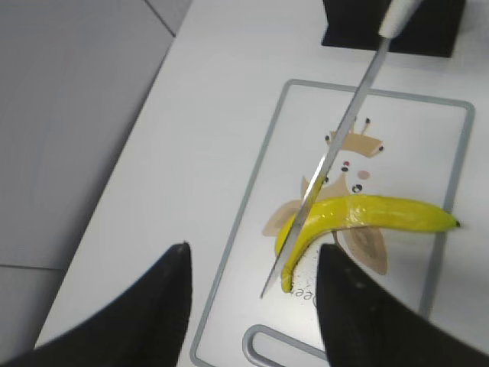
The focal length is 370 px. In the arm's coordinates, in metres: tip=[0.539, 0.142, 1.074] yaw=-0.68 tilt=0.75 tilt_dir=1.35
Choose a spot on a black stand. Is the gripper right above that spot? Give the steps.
Black stand: pixel (429, 34)
Going straight down, the gripper lands at: (358, 285)
Offset right in the picture ≈ 0.092 m
Offset up in the picture ≈ 0.263 m
Picture right, in the arm's axes = (cos(yaw), sin(yaw)) = (cos(-0.68), sin(-0.68)) = (0.778, -0.629)
Picture up, in the arm's axes = (-sin(yaw), cos(yaw)) = (0.629, 0.778)
Move = offset right × picture right + offset up × picture up = 0.092 × (0.778, -0.629) + 0.263 × (0.629, 0.778) = (0.237, 0.147) m
New position = tip + move = (0.539, 0.142) + (0.237, 0.147) = (0.776, 0.289) m
Length of the move = √(0.237² + 0.147²) = 0.279 m
Lined up (within 0.02 m)? 0.279 ≥ 0.02, so no
